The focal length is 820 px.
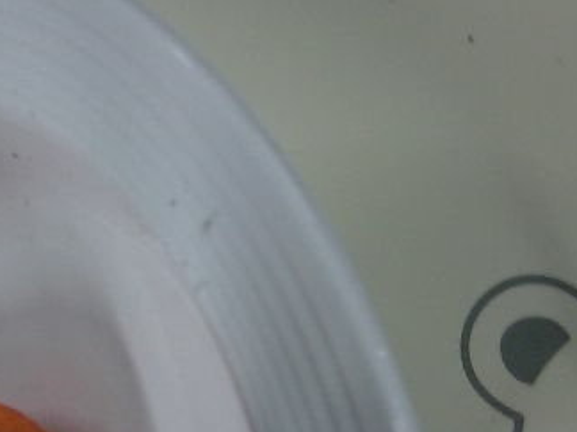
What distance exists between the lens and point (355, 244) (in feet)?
0.717

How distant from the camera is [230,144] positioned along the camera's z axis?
0.136m

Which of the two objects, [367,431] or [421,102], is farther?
[421,102]

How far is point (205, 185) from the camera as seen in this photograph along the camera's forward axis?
0.455 ft

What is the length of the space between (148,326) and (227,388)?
0.077 ft

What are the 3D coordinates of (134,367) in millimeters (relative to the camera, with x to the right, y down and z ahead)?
(-35, 35, 185)

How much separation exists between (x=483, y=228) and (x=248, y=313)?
0.088 meters

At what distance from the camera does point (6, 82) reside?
0.156 m

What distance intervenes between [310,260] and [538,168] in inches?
3.49

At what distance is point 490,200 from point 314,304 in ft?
0.285

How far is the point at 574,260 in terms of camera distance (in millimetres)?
195

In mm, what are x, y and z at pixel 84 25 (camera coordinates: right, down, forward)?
(-36, -34, 145)

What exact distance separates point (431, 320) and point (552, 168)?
0.048m

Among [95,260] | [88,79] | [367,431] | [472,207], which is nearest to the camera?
[367,431]

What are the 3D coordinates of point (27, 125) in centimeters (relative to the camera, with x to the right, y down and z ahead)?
(-5.1, -1.8, 15.9)

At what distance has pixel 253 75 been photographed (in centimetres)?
22.9

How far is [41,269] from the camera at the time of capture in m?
0.192

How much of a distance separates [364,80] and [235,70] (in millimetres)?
38

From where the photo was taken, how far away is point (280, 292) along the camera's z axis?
0.133 meters

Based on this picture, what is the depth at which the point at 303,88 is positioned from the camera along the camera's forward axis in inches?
8.76

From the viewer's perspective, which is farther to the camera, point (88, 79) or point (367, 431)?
point (88, 79)

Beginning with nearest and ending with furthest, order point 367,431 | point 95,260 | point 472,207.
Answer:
1. point 367,431
2. point 95,260
3. point 472,207

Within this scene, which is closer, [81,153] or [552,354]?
[81,153]
